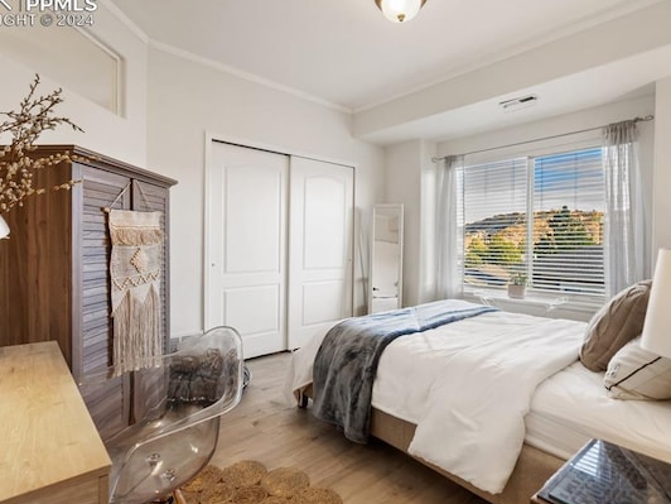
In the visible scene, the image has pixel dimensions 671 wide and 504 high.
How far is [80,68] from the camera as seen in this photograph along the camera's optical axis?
95.7 inches

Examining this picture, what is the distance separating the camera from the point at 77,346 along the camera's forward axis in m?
1.64

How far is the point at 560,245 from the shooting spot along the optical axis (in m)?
3.70

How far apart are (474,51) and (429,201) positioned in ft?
6.09

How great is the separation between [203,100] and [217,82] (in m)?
0.23

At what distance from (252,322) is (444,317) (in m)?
2.04

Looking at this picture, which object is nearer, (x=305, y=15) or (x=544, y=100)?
(x=305, y=15)

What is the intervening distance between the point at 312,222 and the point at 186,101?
69.0 inches

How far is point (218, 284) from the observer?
360 cm

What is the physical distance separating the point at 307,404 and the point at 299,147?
2677 millimetres

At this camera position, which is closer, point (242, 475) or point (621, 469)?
point (621, 469)

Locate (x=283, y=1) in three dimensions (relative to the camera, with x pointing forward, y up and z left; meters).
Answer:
(2.53, 1.70, 0.35)

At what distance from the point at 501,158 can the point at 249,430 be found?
12.0 ft

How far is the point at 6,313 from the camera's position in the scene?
63.0 inches

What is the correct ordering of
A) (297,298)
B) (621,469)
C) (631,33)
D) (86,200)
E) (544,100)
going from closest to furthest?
(621,469) → (86,200) → (631,33) → (544,100) → (297,298)

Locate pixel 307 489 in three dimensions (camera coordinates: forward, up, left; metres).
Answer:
(1.82, -1.16, 0.14)

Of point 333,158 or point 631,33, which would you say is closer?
point 631,33

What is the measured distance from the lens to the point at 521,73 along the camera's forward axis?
9.94ft

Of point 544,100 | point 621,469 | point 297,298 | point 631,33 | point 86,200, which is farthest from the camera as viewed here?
point 297,298

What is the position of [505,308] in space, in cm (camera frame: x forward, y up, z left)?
(404, -62, -186)

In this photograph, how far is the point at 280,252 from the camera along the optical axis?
13.4 ft

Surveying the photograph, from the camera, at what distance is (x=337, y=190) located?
4.52 metres

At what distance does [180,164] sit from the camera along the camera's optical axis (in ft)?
10.9
